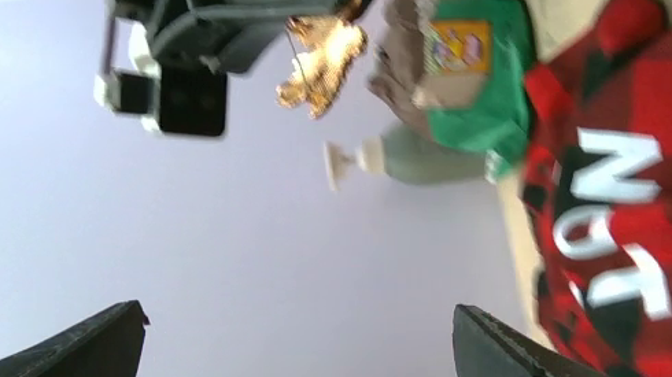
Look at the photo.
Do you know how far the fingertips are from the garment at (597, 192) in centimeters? 16.3 centimeters
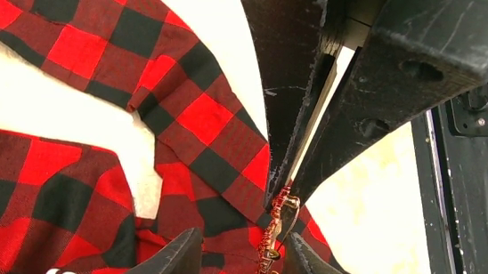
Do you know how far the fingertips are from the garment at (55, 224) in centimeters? 18.1 centimeters
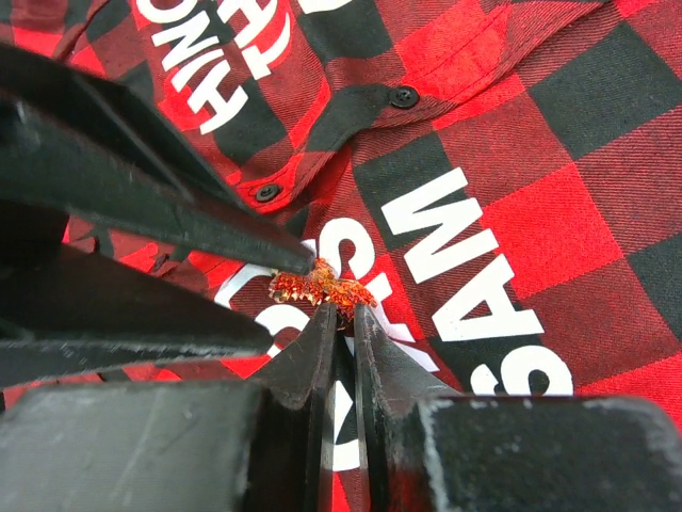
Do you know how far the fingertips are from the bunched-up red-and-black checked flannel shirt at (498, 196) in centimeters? 7.6 centimeters
